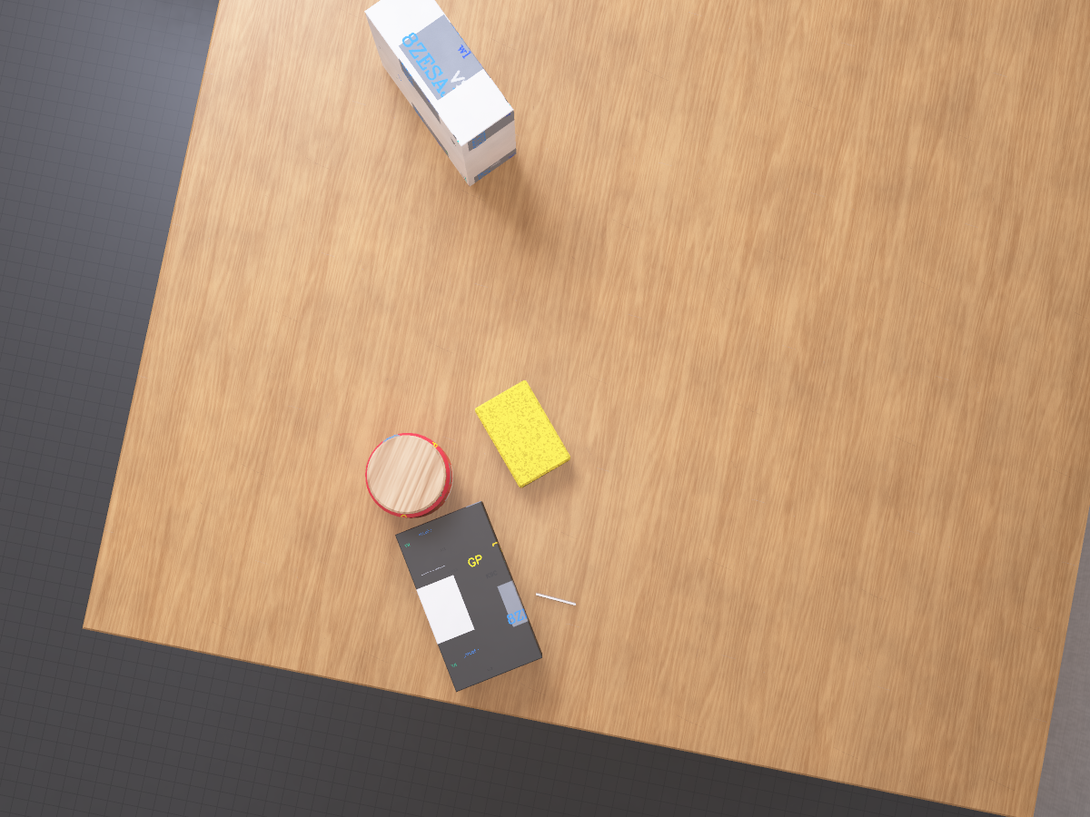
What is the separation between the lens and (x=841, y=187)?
1892mm

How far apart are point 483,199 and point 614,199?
13.6 cm

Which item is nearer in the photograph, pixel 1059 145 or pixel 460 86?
pixel 460 86

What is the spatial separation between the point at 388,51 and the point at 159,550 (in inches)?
21.99

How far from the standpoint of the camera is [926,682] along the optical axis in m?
1.86

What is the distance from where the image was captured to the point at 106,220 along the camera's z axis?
2756 millimetres

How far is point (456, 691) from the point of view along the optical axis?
5.883 feet

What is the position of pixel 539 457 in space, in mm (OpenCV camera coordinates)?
(-6, 50, 1841)

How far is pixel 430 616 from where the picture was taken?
1.80 metres

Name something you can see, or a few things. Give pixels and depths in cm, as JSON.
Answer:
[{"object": "jar", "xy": [409, 476], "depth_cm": 177.4}, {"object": "sponge", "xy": [522, 434], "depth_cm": 184.3}]

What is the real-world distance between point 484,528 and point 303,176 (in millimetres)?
416

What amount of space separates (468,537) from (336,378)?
22.3cm

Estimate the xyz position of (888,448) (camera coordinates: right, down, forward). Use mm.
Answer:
(353, 42, 1874)

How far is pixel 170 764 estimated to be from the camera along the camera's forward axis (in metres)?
2.70

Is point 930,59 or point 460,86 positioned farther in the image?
point 930,59

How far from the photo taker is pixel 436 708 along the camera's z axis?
106.62 inches

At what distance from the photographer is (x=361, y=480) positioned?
1.87 meters
